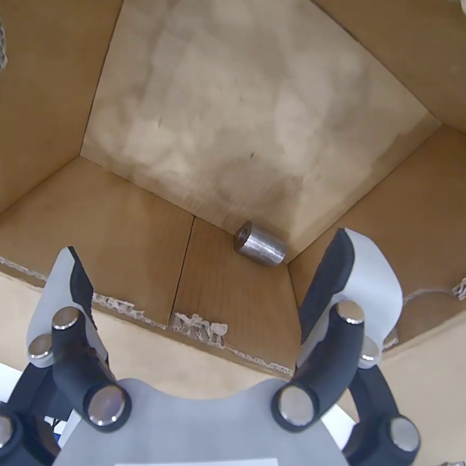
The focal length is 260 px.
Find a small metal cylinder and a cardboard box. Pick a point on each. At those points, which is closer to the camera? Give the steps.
Small metal cylinder: at (259, 250), depth ≈ 28.4 cm
Cardboard box: at (32, 74), depth ≈ 14.2 cm
Comparison: 14.2 < 28.4
Closer to the camera: cardboard box
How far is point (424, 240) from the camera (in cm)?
19.7
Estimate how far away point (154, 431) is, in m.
0.057
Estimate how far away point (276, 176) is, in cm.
27.0
